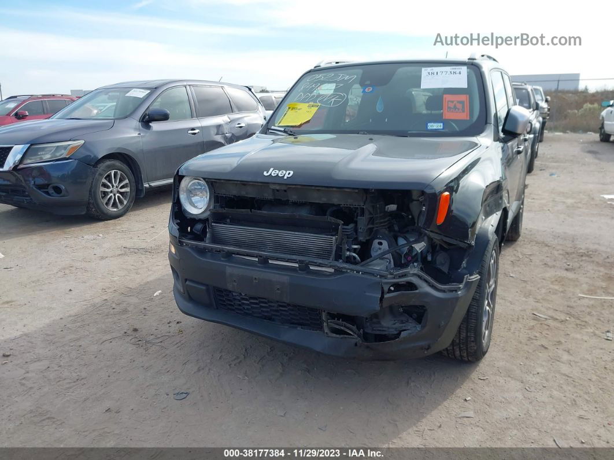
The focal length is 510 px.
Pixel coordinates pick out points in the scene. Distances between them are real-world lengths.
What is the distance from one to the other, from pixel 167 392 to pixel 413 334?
4.74 ft

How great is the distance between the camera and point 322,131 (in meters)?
3.86

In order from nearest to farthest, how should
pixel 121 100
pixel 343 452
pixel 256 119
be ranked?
pixel 343 452 < pixel 121 100 < pixel 256 119

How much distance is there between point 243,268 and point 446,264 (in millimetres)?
1076

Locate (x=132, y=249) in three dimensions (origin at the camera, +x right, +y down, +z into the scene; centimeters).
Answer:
(-188, 21, 553)

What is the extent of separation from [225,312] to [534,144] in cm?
774

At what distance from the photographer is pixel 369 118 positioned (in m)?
3.81

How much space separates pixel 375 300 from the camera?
2.46 metres

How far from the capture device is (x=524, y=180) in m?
5.31

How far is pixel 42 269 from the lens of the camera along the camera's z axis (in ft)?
16.3

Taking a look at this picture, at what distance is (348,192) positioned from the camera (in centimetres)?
263

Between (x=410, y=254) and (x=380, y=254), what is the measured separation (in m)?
0.18

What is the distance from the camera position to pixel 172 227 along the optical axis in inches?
125

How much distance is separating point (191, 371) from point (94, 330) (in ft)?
3.30

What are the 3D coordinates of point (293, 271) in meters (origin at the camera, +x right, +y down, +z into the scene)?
(-0.07, 0.21, 2.65)

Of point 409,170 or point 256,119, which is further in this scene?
point 256,119

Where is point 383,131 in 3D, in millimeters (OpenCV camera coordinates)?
(539, -701, 3648)

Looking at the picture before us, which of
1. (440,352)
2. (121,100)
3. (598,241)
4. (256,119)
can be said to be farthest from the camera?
(256,119)

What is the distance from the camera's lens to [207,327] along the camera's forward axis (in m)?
3.73

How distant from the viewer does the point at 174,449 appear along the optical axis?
2477 mm

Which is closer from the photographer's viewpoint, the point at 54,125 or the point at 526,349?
the point at 526,349

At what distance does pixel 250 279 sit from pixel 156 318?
148 cm

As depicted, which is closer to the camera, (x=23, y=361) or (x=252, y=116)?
(x=23, y=361)
